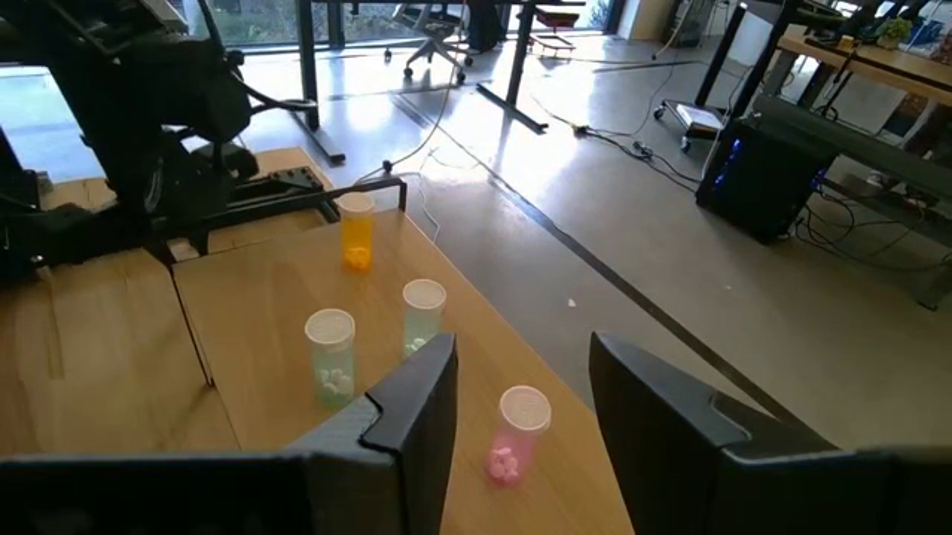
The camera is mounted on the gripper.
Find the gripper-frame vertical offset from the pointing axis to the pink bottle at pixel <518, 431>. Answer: 10.2 centimeters down
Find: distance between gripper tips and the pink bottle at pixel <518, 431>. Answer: 14.1 centimeters
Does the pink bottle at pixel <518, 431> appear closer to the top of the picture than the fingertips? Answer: no
